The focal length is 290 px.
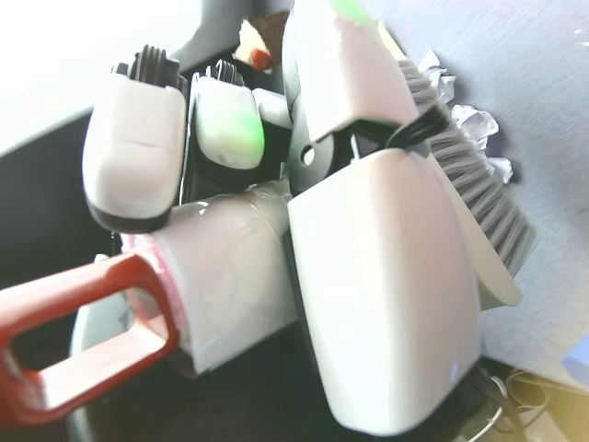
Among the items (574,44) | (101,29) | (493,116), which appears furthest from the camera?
(101,29)

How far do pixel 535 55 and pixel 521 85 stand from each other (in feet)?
0.061

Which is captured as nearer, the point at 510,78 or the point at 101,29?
the point at 510,78

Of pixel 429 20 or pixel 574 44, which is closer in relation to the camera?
pixel 574 44

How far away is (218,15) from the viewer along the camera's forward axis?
0.380 meters

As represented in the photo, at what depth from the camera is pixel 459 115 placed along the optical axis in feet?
0.731

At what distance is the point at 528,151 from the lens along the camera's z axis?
0.652 ft

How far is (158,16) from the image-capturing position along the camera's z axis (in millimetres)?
331

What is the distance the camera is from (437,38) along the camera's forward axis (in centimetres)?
21.1

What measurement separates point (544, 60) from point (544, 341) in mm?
265

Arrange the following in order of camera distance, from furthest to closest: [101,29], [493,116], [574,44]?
[101,29] → [493,116] → [574,44]

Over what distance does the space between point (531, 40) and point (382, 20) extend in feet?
0.413

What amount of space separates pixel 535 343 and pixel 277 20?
1.535 ft

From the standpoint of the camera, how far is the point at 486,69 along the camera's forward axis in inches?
7.63

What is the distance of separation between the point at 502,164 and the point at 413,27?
127mm

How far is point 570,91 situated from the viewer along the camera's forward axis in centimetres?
16.0

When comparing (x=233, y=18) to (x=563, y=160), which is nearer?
(x=563, y=160)

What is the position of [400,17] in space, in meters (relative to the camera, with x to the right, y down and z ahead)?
(0.083, -0.171, 0.228)

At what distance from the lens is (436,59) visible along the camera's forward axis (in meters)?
0.218

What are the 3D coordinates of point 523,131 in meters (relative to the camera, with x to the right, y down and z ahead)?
(0.156, -0.068, 0.195)

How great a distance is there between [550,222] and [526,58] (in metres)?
0.118

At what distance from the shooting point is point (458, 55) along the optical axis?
20.5cm

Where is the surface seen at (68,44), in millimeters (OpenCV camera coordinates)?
(-240, -193, 291)
